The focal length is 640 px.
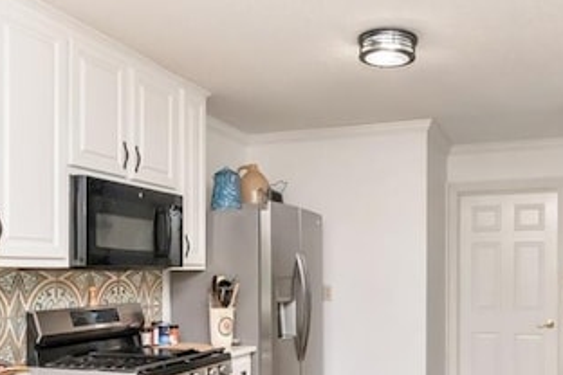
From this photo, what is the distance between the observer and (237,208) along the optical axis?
3.75m

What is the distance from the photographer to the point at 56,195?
2630 millimetres

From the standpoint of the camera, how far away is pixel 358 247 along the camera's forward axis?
14.6 feet

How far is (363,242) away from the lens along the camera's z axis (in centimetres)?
443

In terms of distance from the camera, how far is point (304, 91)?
11.9 ft

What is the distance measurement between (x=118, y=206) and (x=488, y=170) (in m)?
3.18

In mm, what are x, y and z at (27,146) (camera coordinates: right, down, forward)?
(-955, -147, 2514)

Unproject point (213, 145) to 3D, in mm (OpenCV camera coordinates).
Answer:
(-452, -280, 4426)

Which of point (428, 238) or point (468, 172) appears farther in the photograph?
point (468, 172)

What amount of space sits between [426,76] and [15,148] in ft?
6.55

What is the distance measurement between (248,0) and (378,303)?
2529 mm

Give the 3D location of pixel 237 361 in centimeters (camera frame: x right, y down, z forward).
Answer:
(-24, 96, 345)

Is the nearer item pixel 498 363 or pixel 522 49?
pixel 522 49

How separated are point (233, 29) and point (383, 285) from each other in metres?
2.26

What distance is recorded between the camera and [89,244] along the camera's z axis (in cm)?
272

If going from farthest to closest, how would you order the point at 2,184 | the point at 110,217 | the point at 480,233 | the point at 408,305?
the point at 480,233 → the point at 408,305 → the point at 110,217 → the point at 2,184

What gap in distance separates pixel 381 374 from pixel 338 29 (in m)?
2.52

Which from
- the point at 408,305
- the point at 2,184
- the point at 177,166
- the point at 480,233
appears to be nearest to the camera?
the point at 2,184

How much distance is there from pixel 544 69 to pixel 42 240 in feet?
8.05

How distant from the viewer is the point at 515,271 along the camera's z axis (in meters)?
4.92

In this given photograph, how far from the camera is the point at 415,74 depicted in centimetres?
331

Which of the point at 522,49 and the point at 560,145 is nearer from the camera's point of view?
the point at 522,49

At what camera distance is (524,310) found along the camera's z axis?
191 inches
